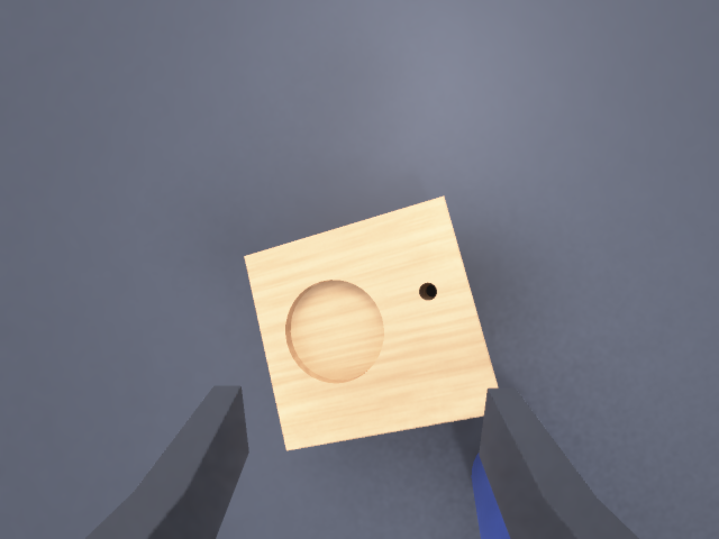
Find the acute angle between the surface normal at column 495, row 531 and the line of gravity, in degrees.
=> 90°
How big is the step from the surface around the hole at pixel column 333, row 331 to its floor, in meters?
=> 0.004 m
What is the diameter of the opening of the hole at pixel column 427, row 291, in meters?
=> 0.006 m
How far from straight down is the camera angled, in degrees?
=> 13°
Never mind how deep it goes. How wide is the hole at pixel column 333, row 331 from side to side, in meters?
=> 0.034 m
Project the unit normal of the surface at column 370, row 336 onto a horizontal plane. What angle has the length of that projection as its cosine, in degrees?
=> 90°
